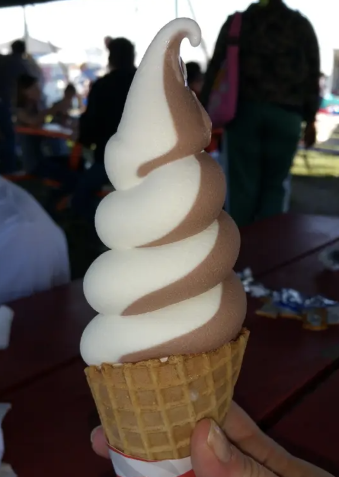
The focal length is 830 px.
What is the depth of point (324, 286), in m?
0.519
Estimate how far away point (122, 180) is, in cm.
36.0
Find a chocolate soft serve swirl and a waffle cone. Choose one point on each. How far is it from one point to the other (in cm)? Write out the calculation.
Chocolate soft serve swirl: pixel (164, 223), depth: about 34.8 cm
Waffle cone: pixel (165, 399), depth: about 34.4 cm
Offset in the image plane: about 7.2 cm
Depth offset = 34.8 - 34.4 = 0.4 cm
Straight-line distance = sqrt(offset in the image plane^2 + depth offset^2) = sqrt(7.2^2 + 0.4^2) = 7.2 cm
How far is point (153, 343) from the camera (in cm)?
34.3
